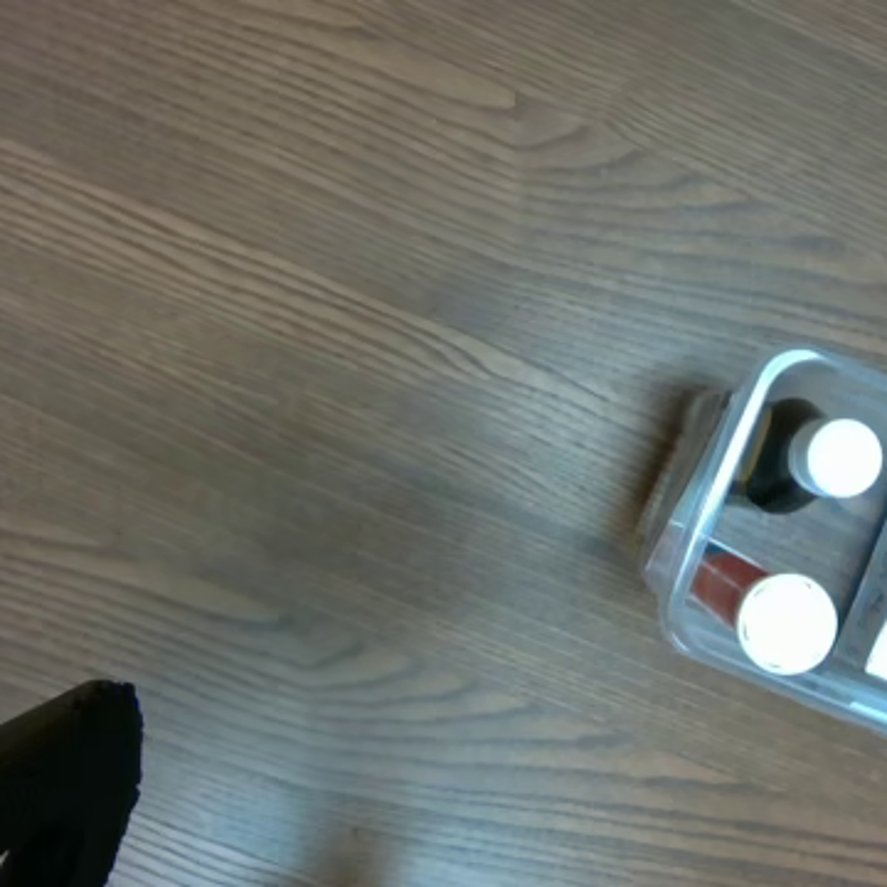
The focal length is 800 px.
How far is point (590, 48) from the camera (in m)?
0.402
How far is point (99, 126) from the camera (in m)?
0.382
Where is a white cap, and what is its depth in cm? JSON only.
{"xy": [787, 619], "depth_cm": 27.1}
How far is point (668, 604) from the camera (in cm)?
32.0
